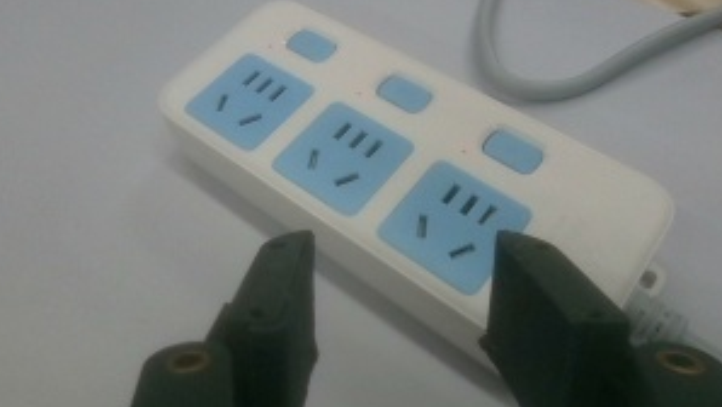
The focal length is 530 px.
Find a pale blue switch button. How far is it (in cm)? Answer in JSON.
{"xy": [510, 148], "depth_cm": 16.6}
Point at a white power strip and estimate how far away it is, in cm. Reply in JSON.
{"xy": [388, 161], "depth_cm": 16.7}
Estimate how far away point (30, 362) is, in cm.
17.4
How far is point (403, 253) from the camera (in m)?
0.152
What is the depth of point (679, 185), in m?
0.191
